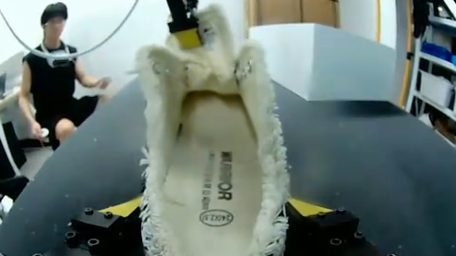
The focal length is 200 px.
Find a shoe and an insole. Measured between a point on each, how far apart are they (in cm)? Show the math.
Shoe: at (214, 222), depth: about 9.7 cm
Insole: at (212, 183), depth: about 11.7 cm
Gap in the image plane: about 1.7 cm
Depth gap = 11.7 - 9.7 = 2.0 cm
Total distance = sqrt(gap in the image plane^2 + depth gap^2) = sqrt(1.7^2 + 2.0^2) = 2.6 cm
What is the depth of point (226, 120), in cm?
15.2
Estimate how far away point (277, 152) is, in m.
0.10
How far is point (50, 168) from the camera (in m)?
0.16
